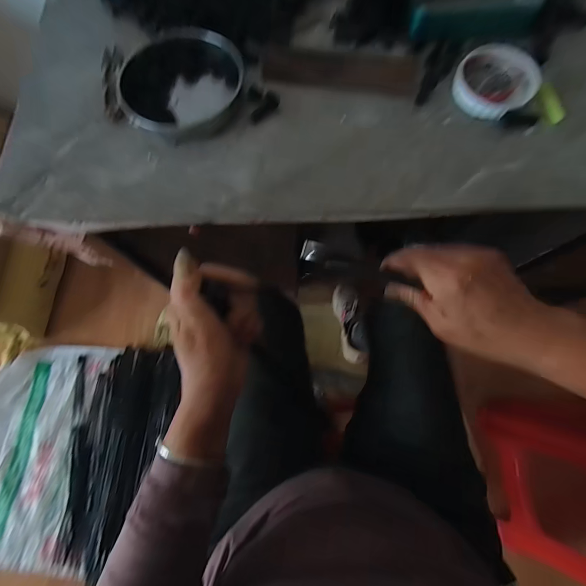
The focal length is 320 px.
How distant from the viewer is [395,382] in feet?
1.62

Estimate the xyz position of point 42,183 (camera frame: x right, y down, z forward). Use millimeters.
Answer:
(-281, -123, 357)

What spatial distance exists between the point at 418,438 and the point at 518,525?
0.75m

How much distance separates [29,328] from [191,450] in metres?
1.11

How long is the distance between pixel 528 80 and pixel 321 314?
2.631ft

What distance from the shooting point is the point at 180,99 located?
39.5cm

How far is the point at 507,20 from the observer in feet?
1.27

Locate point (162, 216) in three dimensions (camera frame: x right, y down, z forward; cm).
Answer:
(-14.6, -8.6, 35.6)

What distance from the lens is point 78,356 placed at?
3.558ft

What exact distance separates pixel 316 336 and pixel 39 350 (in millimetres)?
958

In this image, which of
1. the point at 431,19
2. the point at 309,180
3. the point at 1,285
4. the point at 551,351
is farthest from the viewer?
the point at 1,285

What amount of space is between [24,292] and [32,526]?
0.72 metres

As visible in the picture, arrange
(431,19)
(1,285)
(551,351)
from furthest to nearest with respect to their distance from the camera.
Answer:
(1,285) → (431,19) → (551,351)

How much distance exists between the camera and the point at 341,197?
35.3 centimetres

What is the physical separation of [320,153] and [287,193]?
58 millimetres

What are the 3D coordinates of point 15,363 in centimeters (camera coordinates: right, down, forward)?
(-92.4, 23.5, 105.7)

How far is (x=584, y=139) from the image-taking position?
0.36 meters

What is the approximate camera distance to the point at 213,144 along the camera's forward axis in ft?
1.21

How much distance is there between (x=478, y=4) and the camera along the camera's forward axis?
0.44 m

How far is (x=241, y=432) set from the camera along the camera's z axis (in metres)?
0.45

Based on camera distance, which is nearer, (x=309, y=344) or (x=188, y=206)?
(x=188, y=206)

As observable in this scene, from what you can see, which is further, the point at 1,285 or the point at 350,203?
the point at 1,285

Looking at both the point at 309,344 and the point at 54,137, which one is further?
the point at 309,344
